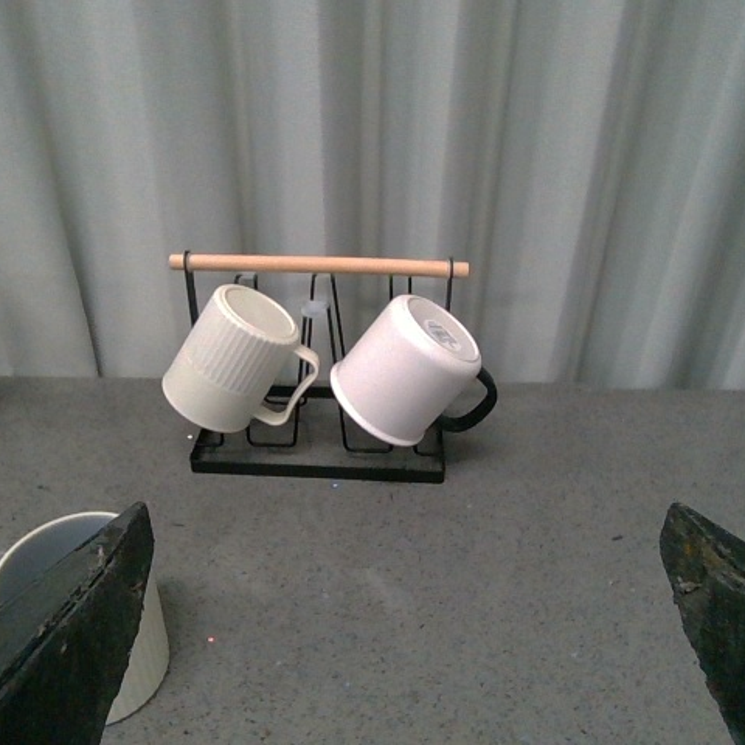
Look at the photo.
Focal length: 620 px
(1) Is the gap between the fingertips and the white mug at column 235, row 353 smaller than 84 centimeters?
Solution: Yes.
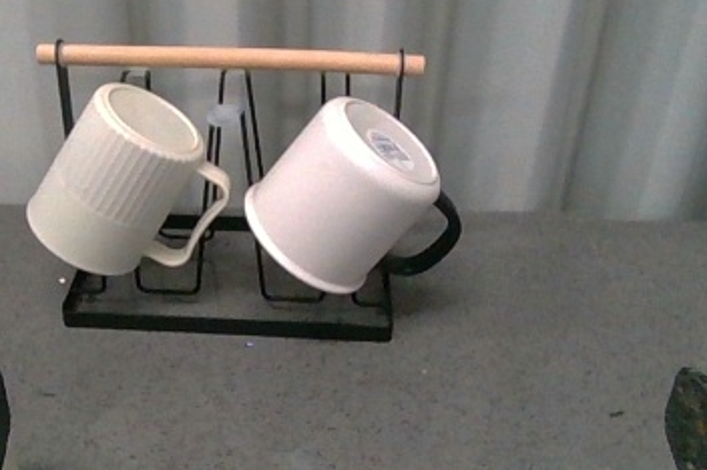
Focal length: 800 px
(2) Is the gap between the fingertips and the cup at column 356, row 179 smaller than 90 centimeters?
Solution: Yes.
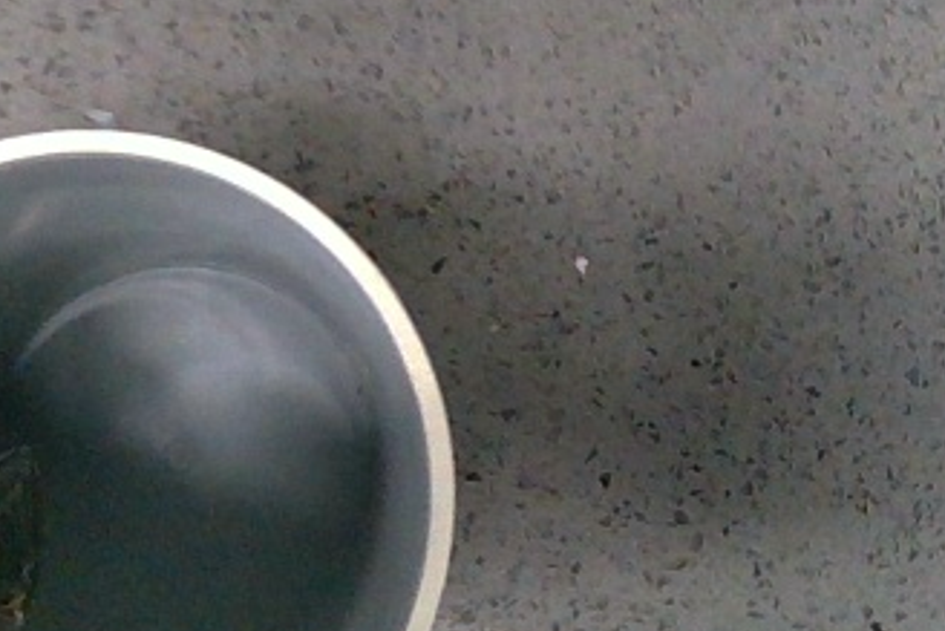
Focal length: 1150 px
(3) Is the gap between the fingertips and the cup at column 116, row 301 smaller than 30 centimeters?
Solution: Yes.
